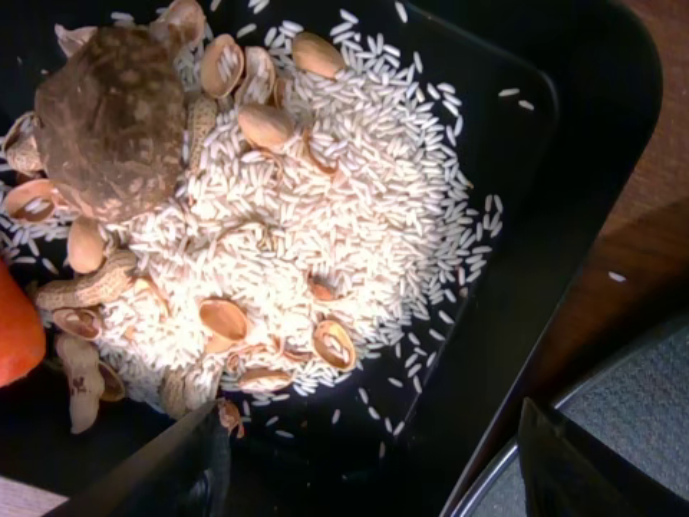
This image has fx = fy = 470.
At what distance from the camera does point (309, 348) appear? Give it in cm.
17.0cm.
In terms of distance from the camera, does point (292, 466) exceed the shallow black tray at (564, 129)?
Yes.
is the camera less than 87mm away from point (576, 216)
No.
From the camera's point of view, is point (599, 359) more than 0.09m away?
Yes.
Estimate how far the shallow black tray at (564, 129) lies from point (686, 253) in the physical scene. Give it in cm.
7.0cm.
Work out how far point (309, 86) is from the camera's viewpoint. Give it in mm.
149mm.
